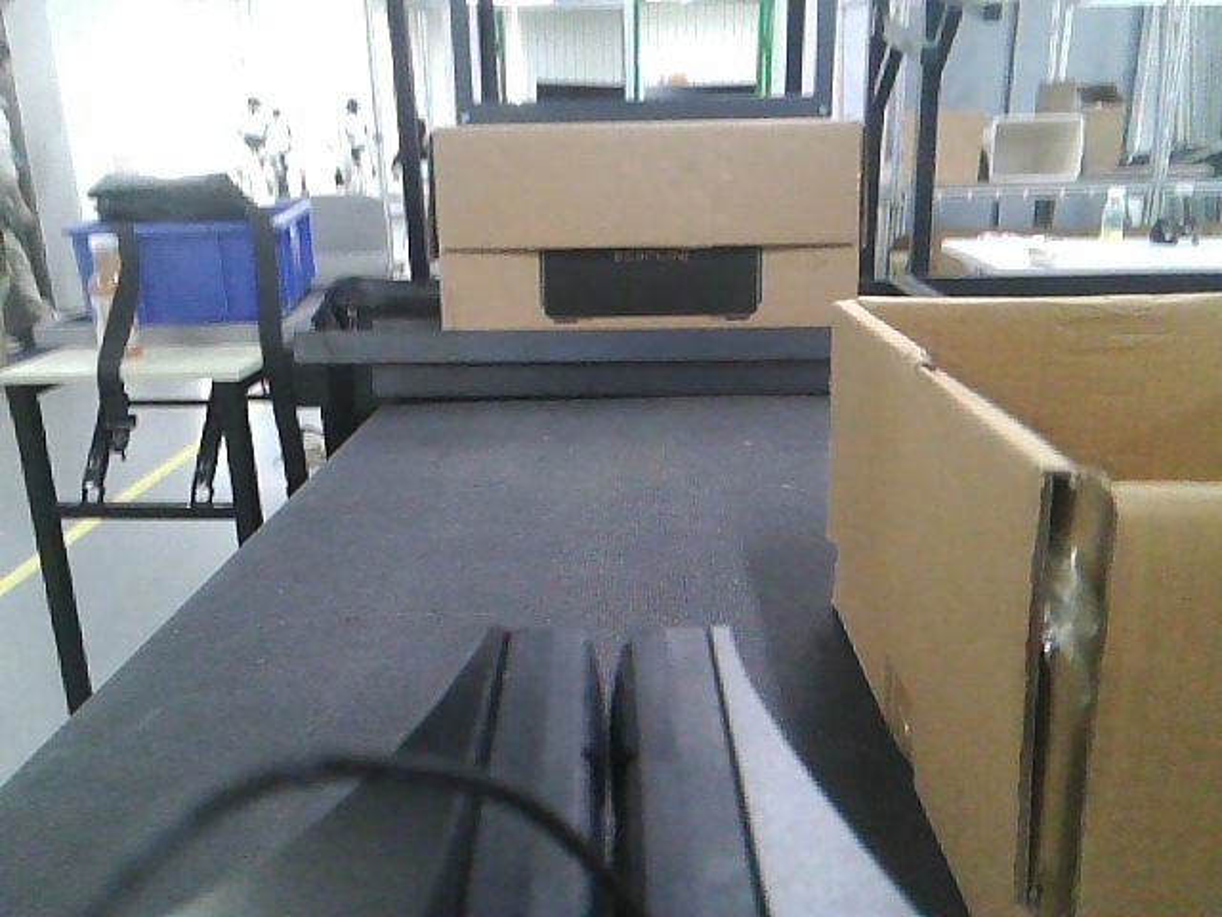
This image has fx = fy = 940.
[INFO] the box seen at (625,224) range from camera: 998 mm
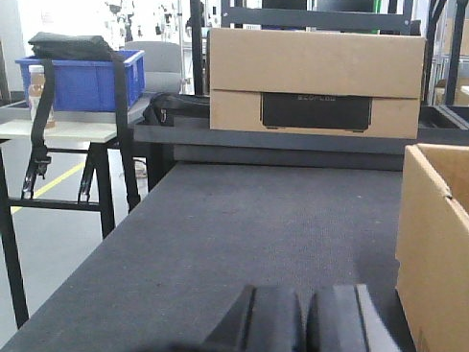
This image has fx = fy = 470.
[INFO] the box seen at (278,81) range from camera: 999 mm
